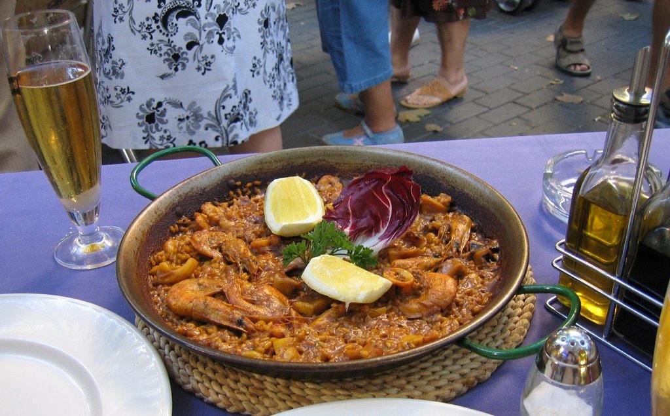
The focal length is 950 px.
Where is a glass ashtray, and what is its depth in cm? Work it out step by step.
Position in the image: (563, 179)
Edge pixels: (548, 211), (578, 150)
Size in pixels = sqrt((578 - 548)**2 + (211 - 150)**2) = 68 px
Physical size ~ 7.0 cm
Depth = focal length * physical size / size in pixels = 950 * 7.0 / 68 = 97.8 cm
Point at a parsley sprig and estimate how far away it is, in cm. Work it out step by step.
Position in the image: (329, 246)
Edge pixels: (288, 244), (371, 251)
Size in pixels = sqrt((371 - 288)**2 + (251 - 244)**2) = 83 px
Physical size ~ 7.1 cm
Depth = focal length * physical size / size in pixels = 950 * 7.1 / 83 = 81.3 cm
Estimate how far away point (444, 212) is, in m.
0.90
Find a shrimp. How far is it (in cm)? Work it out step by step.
Position in the image: (205, 304)
Edge pixels: (171, 287), (254, 327)
Size in pixels = sqrt((254 - 171)**2 + (327 - 287)**2) = 92 px
Physical size ~ 7.5 cm
Depth = focal length * physical size / size in pixels = 950 * 7.5 / 92 = 77.4 cm
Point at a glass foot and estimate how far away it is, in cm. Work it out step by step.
Position in the image: (89, 249)
Edge pixels: (55, 257), (120, 240)
Size in pixels = sqrt((120 - 55)**2 + (257 - 240)**2) = 67 px
Physical size ~ 6.5 cm
Depth = focal length * physical size / size in pixels = 950 * 6.5 / 67 = 92.2 cm
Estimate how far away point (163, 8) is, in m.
1.22
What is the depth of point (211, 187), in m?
0.93
